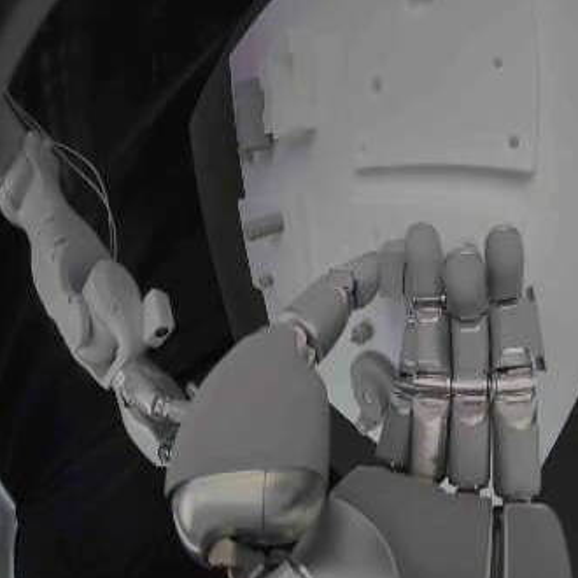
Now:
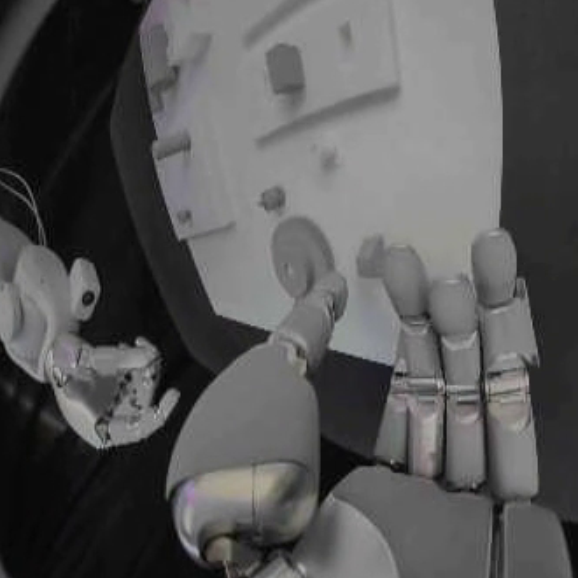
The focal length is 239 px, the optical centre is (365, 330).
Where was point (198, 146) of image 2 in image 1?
[290, 235]
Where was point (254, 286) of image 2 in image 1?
[325, 367]
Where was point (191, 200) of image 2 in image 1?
[274, 271]
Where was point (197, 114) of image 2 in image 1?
[292, 205]
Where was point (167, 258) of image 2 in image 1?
[234, 278]
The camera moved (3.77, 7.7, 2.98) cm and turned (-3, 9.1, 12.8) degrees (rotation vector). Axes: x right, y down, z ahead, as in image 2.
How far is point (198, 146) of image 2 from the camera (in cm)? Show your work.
Same point in image 1: (290, 235)
Lens distortion: too large to triangulate
Depth ≈ 16.6 cm
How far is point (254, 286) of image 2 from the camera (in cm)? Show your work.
Same point in image 1: (325, 367)
Lens distortion: too large to triangulate
Depth ≈ 25.1 cm
